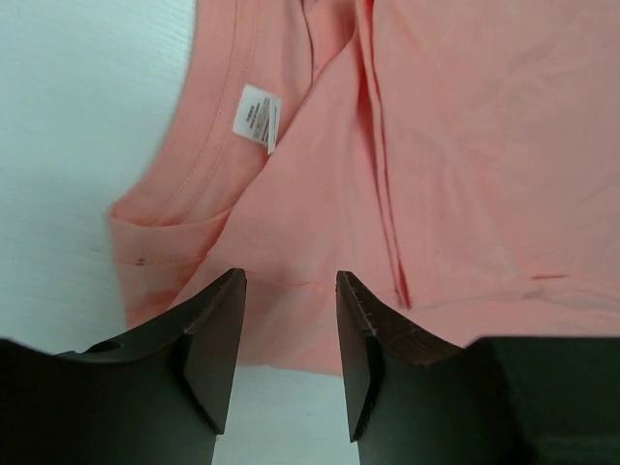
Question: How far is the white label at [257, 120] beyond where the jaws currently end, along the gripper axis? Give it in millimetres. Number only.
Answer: 85

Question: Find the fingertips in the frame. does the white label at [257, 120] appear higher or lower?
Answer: higher

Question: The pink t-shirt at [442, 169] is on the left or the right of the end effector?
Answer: right

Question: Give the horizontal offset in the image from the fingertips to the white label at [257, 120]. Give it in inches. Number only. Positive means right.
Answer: -0.7

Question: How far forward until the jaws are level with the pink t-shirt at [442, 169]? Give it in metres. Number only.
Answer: 0.092

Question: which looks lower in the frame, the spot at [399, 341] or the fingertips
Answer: the spot at [399, 341]

